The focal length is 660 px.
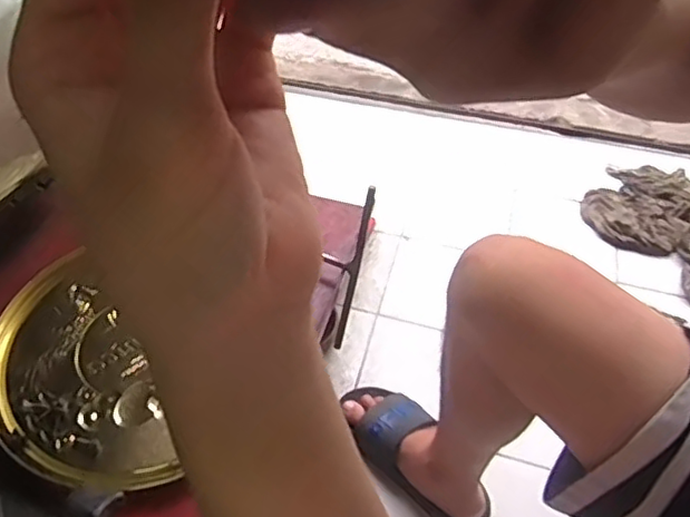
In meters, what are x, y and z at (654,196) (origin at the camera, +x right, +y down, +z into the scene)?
(0.579, -0.118, 1.292)

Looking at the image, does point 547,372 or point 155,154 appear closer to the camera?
point 155,154

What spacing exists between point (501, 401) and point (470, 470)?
226mm

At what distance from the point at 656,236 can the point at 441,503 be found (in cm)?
66.8

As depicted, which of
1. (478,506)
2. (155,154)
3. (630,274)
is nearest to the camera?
(155,154)

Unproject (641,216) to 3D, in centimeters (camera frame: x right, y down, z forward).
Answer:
(54.5, -7.9, 127.0)

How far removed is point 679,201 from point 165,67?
1.320 m

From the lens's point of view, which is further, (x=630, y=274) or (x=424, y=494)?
(x=630, y=274)

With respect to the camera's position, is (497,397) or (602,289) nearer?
(602,289)

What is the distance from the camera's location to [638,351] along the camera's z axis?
533 millimetres

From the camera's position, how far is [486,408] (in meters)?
0.649

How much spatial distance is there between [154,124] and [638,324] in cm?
49.7

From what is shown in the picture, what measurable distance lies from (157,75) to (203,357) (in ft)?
0.253

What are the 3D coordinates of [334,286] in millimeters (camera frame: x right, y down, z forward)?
(-11, 26, 621)

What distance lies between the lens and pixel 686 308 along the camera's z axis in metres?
1.162

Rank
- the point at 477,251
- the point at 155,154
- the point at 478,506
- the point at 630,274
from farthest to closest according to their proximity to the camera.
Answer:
1. the point at 630,274
2. the point at 478,506
3. the point at 477,251
4. the point at 155,154

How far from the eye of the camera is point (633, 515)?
1.846 feet

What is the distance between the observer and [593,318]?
1.766ft

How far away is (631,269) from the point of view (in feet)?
4.011

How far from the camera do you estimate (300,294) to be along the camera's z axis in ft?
0.619

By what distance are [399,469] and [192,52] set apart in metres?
0.869

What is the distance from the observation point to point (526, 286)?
55.0 centimetres

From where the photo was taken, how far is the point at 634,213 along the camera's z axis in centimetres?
127.5
